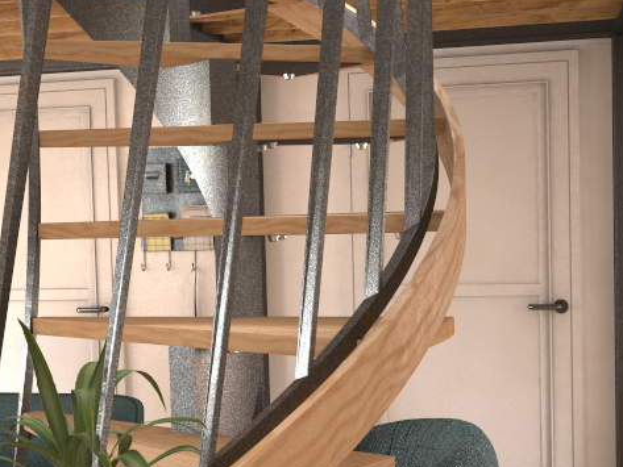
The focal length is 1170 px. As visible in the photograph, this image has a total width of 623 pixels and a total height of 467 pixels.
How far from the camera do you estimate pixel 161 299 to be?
643 centimetres

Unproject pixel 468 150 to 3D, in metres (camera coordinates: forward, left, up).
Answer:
(6.09, -0.80, 0.42)

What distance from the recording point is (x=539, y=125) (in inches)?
236

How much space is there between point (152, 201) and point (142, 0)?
10.4ft

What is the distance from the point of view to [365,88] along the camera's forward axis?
6151 millimetres

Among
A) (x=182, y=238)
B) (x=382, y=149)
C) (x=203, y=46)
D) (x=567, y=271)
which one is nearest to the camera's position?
(x=382, y=149)

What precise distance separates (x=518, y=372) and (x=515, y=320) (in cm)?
27

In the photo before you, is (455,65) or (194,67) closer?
(194,67)

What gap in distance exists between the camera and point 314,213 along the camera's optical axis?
2148 mm

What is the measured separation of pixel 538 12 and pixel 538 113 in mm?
660

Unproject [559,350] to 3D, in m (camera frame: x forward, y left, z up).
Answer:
(6.01, -1.25, -0.60)

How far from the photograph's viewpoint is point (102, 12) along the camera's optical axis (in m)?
3.35

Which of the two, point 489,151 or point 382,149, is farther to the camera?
point 489,151

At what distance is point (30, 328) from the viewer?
2.78 m

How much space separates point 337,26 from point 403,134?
78cm

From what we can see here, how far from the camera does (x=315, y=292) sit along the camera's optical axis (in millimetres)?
2108

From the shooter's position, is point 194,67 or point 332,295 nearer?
point 194,67

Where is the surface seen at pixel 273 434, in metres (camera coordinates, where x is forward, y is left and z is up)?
(1.98, 0.07, -0.34)

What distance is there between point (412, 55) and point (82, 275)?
4.30 metres

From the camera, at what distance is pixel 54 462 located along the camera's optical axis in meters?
2.01

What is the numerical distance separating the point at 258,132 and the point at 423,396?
139 inches

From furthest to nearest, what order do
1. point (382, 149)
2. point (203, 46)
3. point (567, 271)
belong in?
point (567, 271)
point (203, 46)
point (382, 149)

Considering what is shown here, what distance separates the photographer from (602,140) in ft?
19.6
